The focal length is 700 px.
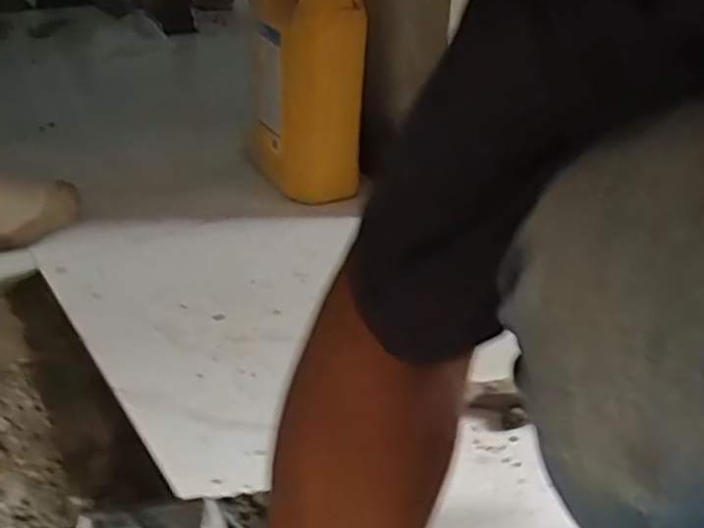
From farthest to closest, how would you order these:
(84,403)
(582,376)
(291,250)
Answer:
(291,250), (84,403), (582,376)

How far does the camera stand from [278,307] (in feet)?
2.490

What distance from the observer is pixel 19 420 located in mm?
650

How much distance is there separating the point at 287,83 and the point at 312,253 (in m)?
0.210

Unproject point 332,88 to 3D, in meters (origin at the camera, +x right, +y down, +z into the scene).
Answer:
(-0.025, -0.221, 0.890)

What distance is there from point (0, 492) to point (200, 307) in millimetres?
266

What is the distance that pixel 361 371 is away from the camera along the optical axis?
0.923 ft

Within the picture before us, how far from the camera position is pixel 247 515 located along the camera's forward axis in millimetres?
519

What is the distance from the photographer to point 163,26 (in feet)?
5.589

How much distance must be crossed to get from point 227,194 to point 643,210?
85.6 cm

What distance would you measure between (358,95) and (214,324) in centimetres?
37.3

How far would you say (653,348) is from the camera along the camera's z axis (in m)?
0.167

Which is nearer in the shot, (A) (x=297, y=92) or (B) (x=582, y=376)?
(B) (x=582, y=376)

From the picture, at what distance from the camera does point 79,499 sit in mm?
572

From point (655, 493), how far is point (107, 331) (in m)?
0.617

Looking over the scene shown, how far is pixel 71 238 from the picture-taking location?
855 millimetres

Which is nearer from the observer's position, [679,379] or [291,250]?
[679,379]

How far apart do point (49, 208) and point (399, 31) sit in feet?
1.671

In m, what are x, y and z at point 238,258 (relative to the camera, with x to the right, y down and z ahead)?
(-0.137, -0.006, 0.837)

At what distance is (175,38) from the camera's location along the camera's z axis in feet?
5.644

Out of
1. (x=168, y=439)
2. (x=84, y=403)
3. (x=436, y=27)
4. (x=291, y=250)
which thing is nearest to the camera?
(x=168, y=439)

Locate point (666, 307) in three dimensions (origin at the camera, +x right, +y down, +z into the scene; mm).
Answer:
(73, 10, 164)

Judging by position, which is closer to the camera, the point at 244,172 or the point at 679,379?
the point at 679,379
